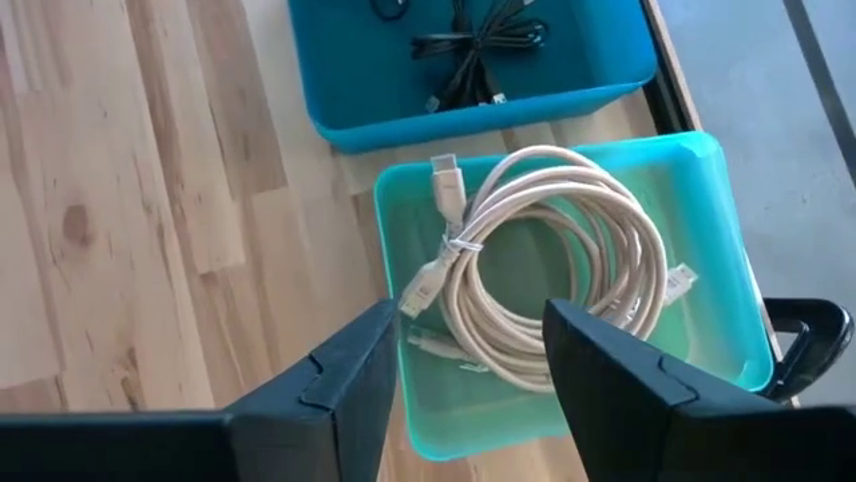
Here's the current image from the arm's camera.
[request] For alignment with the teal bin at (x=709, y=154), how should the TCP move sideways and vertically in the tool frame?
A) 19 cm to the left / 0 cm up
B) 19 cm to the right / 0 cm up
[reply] B
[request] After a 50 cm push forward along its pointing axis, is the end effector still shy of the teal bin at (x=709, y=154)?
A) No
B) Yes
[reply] A
